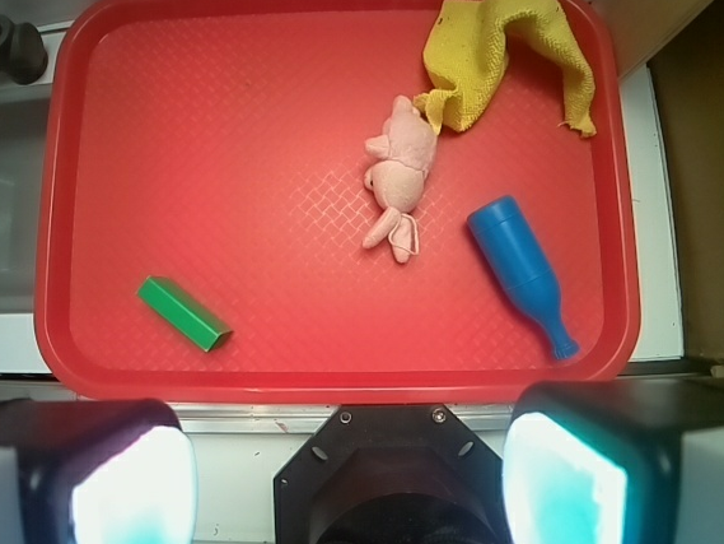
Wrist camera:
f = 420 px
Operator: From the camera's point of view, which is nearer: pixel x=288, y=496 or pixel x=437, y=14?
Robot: pixel x=288, y=496
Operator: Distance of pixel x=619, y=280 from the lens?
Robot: 11 inches
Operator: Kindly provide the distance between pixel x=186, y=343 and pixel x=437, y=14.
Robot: 12 inches
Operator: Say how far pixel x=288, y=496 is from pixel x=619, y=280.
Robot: 10 inches
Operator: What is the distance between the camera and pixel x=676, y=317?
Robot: 12 inches
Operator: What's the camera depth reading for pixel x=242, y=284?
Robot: 12 inches
